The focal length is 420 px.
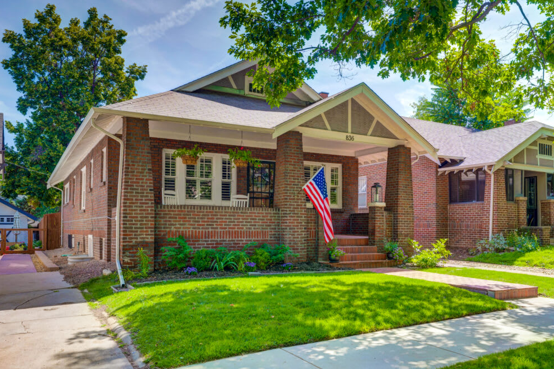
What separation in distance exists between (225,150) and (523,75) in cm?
914

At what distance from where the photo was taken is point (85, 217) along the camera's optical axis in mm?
15740

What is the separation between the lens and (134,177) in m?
10.1

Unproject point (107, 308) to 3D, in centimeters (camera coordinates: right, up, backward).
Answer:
(-299, -219, -734)

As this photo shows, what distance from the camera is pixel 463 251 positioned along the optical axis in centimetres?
1767

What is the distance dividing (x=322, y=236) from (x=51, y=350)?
8210mm

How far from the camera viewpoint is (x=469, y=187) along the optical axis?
60.9 ft

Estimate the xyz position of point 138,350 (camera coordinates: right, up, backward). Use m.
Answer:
(-1.69, -2.04, -5.10)

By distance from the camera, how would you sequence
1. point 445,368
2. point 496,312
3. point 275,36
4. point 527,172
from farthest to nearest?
point 527,172, point 275,36, point 496,312, point 445,368

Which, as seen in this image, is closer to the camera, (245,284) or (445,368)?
(445,368)

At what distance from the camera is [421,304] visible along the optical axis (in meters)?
7.13

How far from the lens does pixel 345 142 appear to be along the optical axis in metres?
14.6

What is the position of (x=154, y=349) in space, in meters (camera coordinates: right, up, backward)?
(-1.46, -1.97, -4.97)

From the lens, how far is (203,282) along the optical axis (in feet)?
28.2

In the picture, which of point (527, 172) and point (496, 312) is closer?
point (496, 312)

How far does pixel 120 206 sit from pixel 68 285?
2340 mm

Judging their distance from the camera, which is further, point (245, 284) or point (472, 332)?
point (245, 284)

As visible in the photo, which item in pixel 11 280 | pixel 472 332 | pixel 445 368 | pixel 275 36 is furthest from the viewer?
pixel 11 280

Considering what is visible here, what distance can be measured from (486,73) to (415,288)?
725 cm

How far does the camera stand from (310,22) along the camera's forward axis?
9.36m

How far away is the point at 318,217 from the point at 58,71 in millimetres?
25103

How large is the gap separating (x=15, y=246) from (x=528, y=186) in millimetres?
33729

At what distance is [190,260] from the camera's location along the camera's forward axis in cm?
1059
